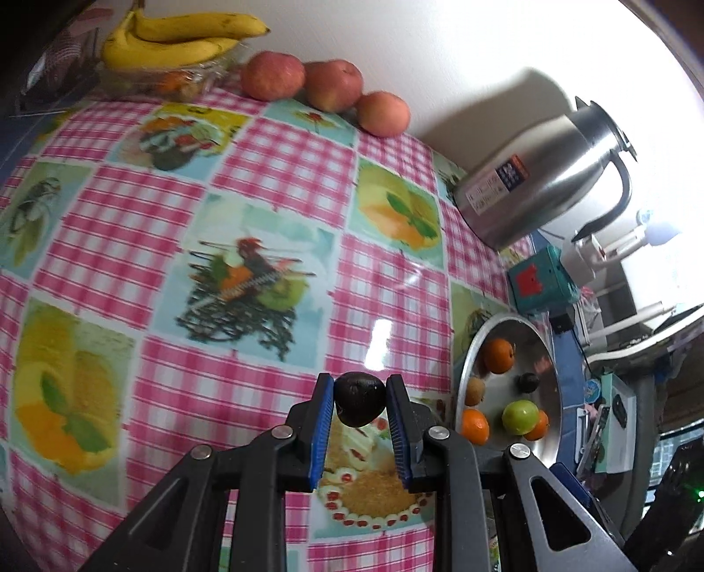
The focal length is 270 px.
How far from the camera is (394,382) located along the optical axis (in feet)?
0.356

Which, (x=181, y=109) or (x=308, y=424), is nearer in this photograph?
(x=308, y=424)

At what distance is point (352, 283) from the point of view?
0.719 feet

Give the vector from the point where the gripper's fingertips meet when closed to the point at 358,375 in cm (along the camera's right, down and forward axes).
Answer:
(0.1, -0.3, -0.3)

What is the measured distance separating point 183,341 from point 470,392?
0.230 metres

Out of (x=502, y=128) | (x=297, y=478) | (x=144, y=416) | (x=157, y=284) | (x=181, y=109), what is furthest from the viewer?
(x=502, y=128)

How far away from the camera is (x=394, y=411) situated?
0.300 feet

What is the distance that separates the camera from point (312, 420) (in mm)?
80

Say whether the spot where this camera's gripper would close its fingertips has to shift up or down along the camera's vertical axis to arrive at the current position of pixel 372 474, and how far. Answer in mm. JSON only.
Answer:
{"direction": "down", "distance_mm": 88}

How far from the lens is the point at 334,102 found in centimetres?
27.0

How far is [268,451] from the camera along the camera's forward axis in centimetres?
6.5

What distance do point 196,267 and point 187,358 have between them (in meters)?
0.063

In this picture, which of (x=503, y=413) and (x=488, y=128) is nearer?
(x=503, y=413)

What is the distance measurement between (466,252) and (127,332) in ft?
1.154

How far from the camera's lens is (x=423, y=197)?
0.310 m

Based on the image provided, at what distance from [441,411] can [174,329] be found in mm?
222

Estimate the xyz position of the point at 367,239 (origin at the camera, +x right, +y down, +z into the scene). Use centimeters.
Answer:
(1.0, -6.4, 24.2)

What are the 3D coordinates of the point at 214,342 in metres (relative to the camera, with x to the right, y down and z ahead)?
(-0.091, 0.021, 0.156)

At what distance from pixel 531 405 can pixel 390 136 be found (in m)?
0.380

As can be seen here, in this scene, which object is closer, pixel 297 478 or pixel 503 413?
pixel 297 478

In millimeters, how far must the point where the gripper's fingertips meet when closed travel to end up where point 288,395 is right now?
62

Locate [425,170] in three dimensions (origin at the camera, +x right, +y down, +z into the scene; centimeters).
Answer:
(9.9, -20.1, 34.4)

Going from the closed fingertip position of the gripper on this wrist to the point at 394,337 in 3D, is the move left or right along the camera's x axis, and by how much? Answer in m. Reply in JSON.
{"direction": "right", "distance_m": 0.032}

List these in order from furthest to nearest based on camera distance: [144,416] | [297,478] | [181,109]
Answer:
[181,109]
[144,416]
[297,478]

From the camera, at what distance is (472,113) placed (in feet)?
1.028

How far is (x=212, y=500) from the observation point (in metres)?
0.049

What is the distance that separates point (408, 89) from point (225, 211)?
0.324m
